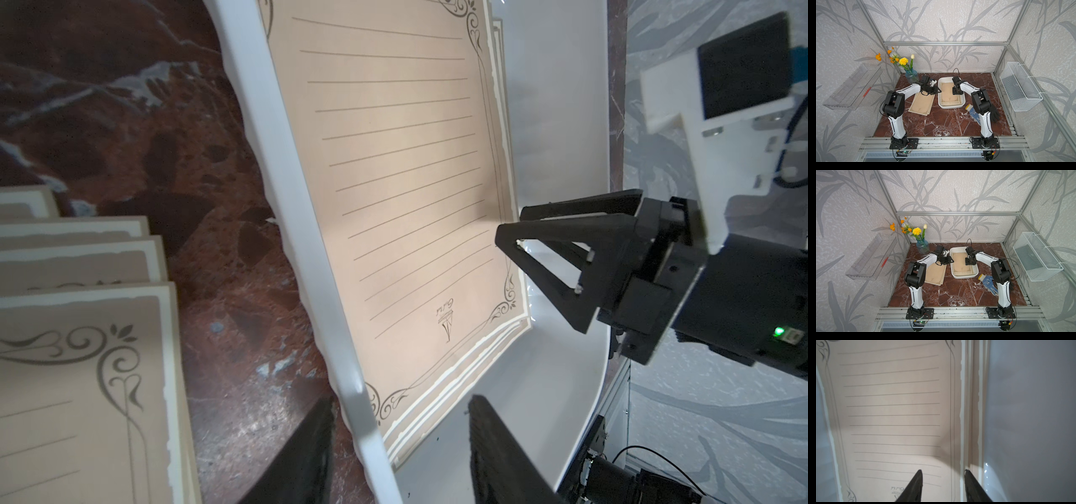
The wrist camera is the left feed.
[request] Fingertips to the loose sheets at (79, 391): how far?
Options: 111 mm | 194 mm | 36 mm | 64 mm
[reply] 111 mm
